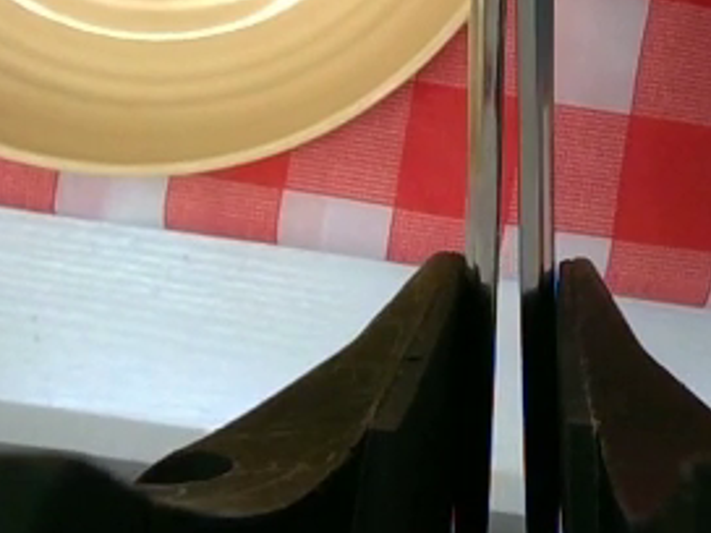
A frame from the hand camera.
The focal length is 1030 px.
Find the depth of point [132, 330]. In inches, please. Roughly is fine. Approx. 12 in.
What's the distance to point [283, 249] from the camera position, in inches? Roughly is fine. Approx. 11 in.
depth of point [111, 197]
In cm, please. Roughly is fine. Approx. 27 cm.
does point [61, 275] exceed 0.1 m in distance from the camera Yes.
